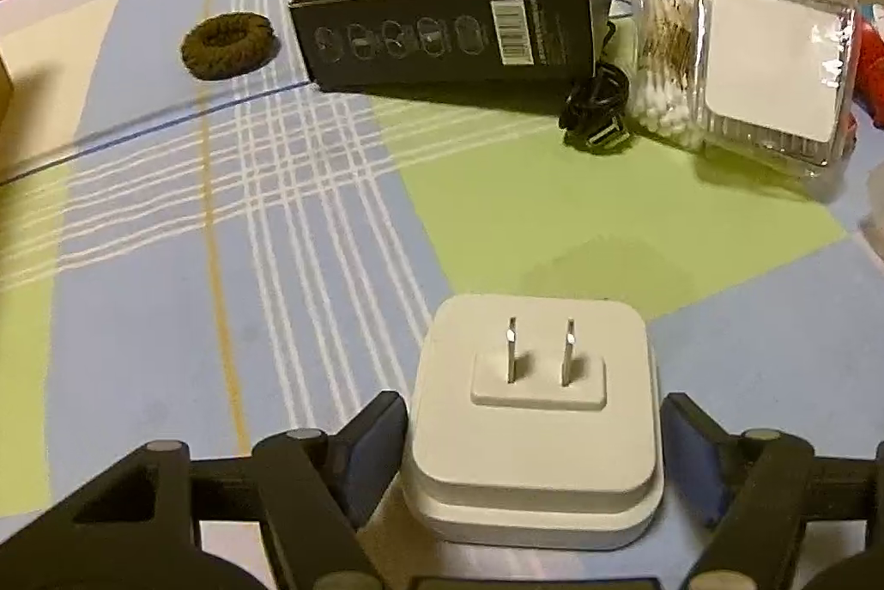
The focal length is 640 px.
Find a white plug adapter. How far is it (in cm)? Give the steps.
Pixel: (534, 422)
Edge pixels: (410, 415), (660, 429)
Apparent size = sqrt((660 - 410)**2 + (429 - 415)**2) = 250 px
Physical size ~ 5.7 cm
Distance from the camera = focal length * physical size / apparent size = 640 * 5.7 / 250 = 14.6 cm
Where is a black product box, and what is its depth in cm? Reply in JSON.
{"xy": [450, 22], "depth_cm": 23.6}
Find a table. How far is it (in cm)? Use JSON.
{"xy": [227, 255], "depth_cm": 21.0}
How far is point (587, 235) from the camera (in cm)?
22.4
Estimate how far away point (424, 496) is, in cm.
13.7
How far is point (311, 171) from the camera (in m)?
0.239
